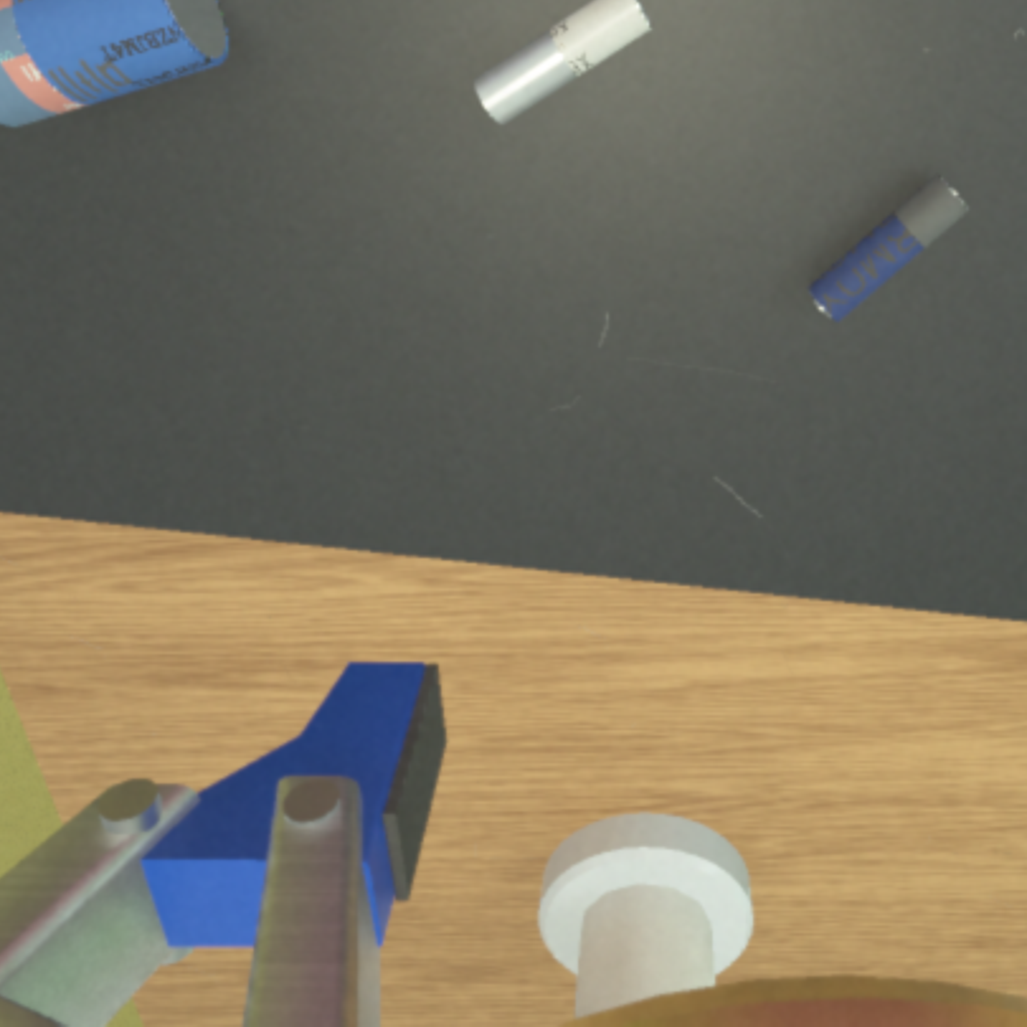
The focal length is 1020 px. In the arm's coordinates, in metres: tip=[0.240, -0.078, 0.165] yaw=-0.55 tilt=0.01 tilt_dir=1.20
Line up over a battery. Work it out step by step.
Battery: at (561, 54)
Where the gripper would land: (686, 186)
Offset right in the image: about -0.035 m
Offset up in the image: about 0.040 m
Image right, in the arm's axes = (cos(yaw), sin(yaw)) = (cos(-0.55), sin(-0.55)) = (0.853, -0.523)
Image up, in the arm's axes = (-sin(yaw), cos(yaw)) = (0.523, 0.853)
Move = offset right * image right + offset up * image up = -0.035 * (0.853, -0.523) + 0.040 * (0.523, 0.853) = (-0.009, 0.052) m
New position = tip + move = (0.240, -0.078) + (-0.009, 0.052) = (0.231, -0.026) m
Length of the move = sqrt((-0.009)^2 + 0.052^2) = 0.053 m
Lined up already (within 0.02 m)? 0.053 >= 0.02, so no
